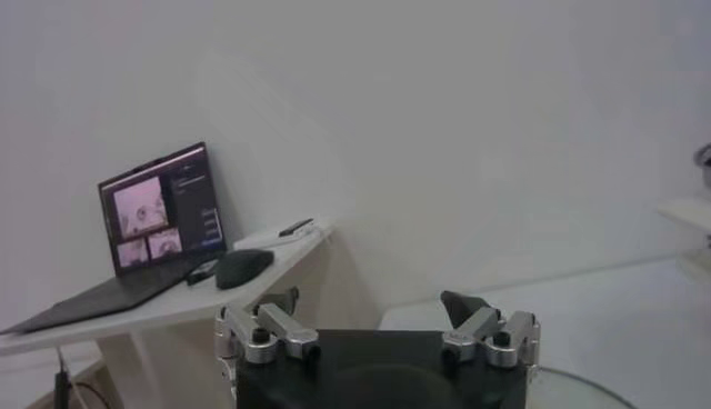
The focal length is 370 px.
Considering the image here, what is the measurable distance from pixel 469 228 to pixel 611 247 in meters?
0.24

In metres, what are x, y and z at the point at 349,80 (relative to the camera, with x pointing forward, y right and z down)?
(0.702, -0.015, -0.241)

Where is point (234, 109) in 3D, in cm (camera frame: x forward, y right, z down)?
(78.6, -26.4, -20.9)

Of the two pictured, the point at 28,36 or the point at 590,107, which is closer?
the point at 590,107

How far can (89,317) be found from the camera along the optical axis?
59.4 centimetres

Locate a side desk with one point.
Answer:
[166,300]

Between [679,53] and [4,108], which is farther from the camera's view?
[4,108]

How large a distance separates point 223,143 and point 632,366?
2.616ft

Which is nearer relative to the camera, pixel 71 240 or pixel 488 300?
pixel 488 300

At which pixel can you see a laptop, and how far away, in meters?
(154,229), 0.876 meters

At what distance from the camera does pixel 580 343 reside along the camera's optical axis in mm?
477

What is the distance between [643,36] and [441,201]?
40.1cm

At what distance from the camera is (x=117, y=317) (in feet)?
1.83

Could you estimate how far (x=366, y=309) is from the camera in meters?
0.78

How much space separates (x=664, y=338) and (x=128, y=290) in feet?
2.78

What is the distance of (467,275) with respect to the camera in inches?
27.71

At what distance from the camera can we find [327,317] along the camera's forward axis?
0.81 meters

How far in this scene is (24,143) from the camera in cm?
99.2

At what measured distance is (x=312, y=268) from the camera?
0.80 m
